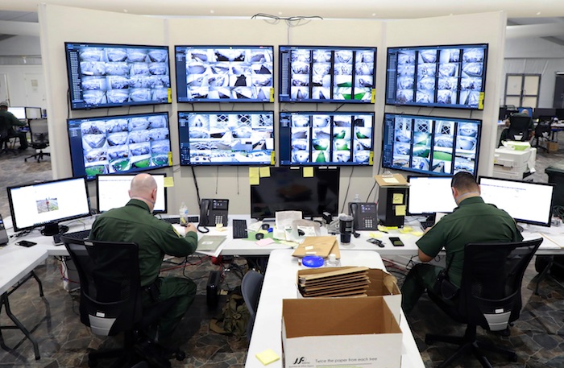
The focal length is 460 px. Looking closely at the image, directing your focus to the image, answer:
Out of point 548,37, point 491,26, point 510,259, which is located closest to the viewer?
point 510,259

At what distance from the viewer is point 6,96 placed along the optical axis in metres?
14.4

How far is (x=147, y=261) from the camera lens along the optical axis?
2922mm

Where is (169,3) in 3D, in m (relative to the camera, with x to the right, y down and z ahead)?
(-1.38, -2.22, 5.71)

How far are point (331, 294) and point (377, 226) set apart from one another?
5.92 feet

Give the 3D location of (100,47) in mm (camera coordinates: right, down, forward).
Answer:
(-1663, -1253, 4246)

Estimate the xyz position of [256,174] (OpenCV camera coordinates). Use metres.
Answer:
(-0.21, -0.08, 3.82)

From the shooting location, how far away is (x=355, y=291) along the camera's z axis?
6.98 feet

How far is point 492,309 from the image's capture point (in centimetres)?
287

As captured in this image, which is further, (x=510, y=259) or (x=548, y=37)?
(x=548, y=37)

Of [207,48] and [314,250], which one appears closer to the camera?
[314,250]

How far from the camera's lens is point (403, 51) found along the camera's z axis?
4684 mm

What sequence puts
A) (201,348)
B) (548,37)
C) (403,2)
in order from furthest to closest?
(548,37) → (403,2) → (201,348)

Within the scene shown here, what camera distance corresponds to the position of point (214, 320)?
12.1 feet

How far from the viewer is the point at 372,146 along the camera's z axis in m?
5.03

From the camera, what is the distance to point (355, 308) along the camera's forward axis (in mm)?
1853

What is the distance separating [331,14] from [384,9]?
69 centimetres

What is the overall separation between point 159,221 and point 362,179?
2812 mm

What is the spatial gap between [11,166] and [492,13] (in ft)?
31.9

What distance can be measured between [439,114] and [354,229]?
1726 millimetres

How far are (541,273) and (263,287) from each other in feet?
10.3

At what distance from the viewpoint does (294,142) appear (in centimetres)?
501
